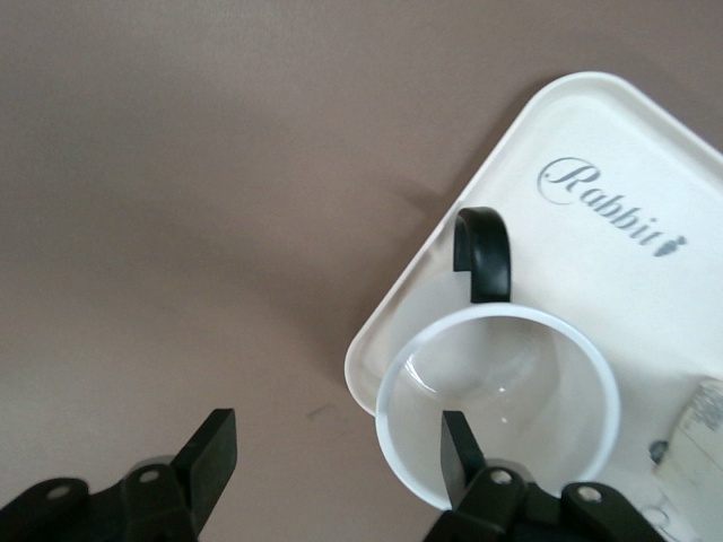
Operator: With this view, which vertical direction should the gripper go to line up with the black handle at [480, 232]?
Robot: up
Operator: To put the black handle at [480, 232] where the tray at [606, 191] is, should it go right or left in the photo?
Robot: right
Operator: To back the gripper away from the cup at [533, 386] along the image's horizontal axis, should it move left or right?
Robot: left
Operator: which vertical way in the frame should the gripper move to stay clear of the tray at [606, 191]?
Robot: down
